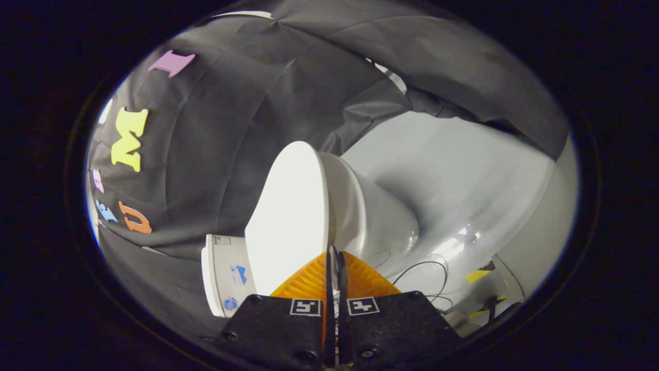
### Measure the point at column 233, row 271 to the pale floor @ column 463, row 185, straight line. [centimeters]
76.6

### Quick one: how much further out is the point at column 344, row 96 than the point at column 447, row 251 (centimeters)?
42.6

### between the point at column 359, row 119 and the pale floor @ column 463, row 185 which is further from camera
point at column 359, row 119

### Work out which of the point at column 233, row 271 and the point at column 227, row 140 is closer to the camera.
point at column 233, row 271

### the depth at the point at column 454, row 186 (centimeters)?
39.4

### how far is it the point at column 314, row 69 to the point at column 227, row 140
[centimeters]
60.8

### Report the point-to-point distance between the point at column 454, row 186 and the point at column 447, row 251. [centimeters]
21.4

